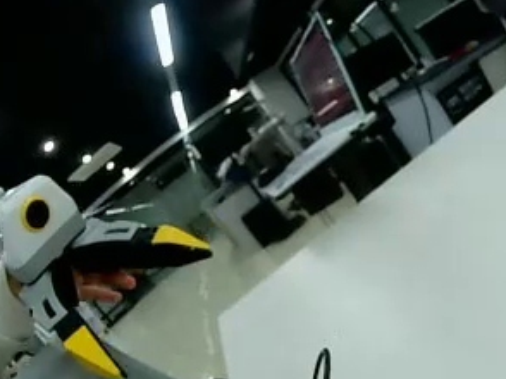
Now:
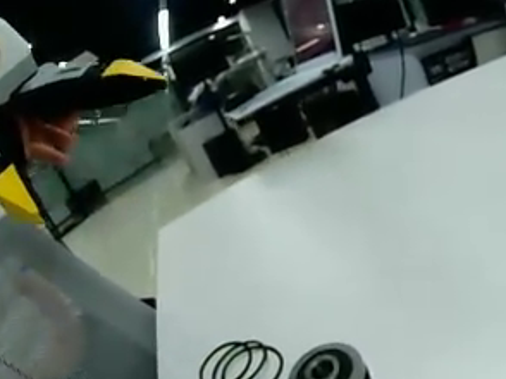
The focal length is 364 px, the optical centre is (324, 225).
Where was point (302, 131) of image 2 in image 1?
[335, 189]
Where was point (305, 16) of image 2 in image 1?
[316, 75]
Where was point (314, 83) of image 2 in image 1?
[343, 146]
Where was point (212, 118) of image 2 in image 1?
[245, 190]
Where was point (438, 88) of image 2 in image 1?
[462, 126]
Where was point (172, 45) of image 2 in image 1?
[191, 125]
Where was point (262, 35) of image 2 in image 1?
[277, 101]
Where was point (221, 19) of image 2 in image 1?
[233, 92]
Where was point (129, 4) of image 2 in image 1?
[140, 92]
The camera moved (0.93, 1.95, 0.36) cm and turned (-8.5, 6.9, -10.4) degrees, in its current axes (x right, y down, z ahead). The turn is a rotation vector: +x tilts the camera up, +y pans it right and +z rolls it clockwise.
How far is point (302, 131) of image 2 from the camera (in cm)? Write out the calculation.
Same point in image 1: (335, 189)
Lens distortion: small
Corrected for the turn = (335, 189) rotated by (8.5, -6.9, 10.4) degrees = (302, 132)
Shift in y = 132 - 131 = 1 px, too small to triangulate
Depth ≈ 360.9 cm
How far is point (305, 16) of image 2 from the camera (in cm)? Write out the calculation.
Same point in image 1: (316, 75)
Lens distortion: too large to triangulate
Depth ≈ 74.5 cm
